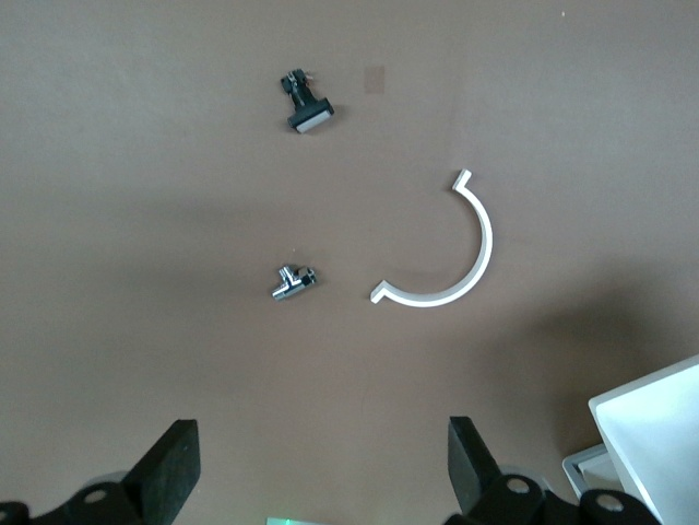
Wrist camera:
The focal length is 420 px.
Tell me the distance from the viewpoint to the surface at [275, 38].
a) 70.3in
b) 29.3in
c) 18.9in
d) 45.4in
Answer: c)
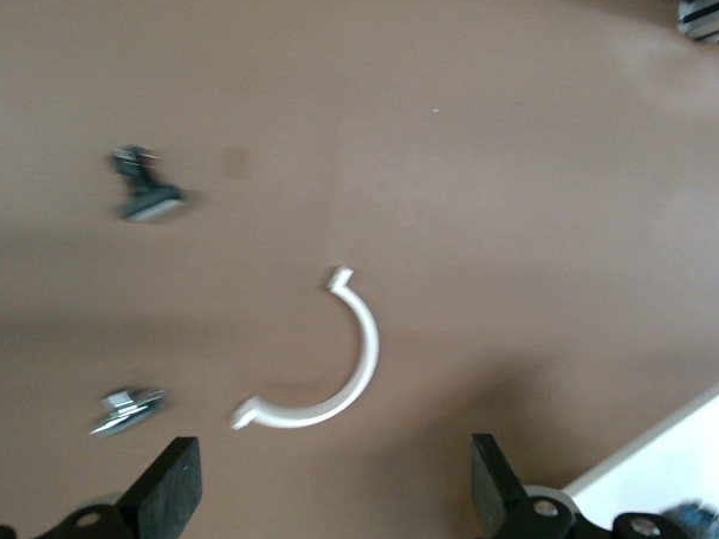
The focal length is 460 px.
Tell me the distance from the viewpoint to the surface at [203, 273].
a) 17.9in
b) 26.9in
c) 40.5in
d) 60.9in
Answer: a)
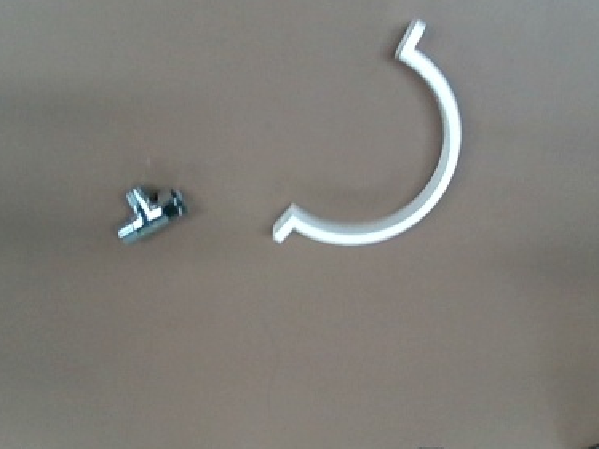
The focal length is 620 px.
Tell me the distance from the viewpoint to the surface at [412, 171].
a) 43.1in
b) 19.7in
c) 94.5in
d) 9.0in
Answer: b)
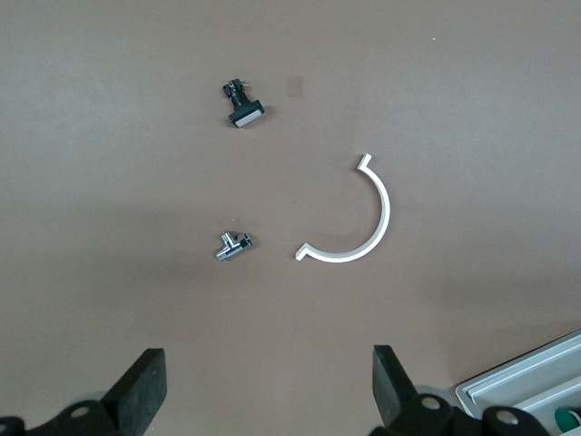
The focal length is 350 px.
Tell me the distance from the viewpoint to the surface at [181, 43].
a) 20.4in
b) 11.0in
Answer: a)
